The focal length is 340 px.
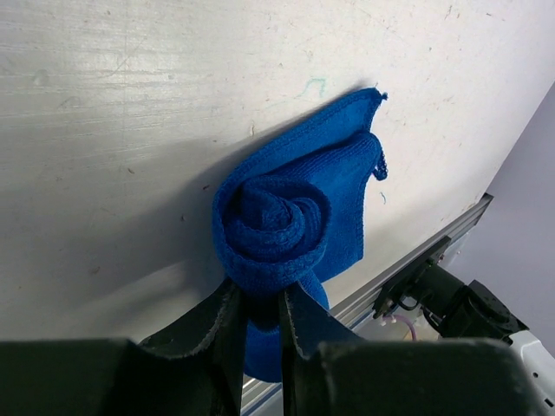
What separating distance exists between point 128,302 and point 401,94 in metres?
0.185

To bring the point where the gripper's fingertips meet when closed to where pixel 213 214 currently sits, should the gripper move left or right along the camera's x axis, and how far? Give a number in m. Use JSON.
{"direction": "left", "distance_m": 0.018}

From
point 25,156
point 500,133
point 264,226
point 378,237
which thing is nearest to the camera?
point 25,156

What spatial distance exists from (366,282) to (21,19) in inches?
14.61

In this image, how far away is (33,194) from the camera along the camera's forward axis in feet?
0.301

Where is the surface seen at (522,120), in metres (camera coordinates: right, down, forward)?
(0.356, -0.135, 0.497)

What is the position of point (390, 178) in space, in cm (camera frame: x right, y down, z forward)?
(8.4, -2.5, 26.4)

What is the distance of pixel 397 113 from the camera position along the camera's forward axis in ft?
0.697

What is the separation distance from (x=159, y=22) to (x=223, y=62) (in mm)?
24

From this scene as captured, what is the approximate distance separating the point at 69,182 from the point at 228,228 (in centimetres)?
5.3

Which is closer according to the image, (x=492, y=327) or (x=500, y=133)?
(x=492, y=327)

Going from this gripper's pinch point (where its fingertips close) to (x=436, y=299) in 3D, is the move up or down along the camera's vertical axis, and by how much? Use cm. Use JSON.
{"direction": "down", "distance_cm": 9.9}

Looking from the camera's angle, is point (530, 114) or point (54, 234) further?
point (530, 114)

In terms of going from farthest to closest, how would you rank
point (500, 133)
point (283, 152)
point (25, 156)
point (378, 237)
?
point (500, 133) → point (378, 237) → point (283, 152) → point (25, 156)

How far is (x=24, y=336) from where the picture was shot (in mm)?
115

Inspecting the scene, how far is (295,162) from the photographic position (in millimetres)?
159

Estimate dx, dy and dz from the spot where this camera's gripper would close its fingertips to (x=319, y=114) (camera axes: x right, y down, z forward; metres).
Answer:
(0.025, -0.068, 0.007)

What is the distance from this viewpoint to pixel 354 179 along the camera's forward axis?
0.626 ft

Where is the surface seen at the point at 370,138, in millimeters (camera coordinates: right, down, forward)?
(47, -39, 180)

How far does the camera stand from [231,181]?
0.435ft

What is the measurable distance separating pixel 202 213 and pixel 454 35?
0.628 feet

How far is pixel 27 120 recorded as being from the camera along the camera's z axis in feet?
0.269

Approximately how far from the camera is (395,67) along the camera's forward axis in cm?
18.2

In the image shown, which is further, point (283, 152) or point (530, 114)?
point (530, 114)

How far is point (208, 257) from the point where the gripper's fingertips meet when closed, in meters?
0.030

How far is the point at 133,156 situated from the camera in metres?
0.106

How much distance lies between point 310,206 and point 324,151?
0.043 m
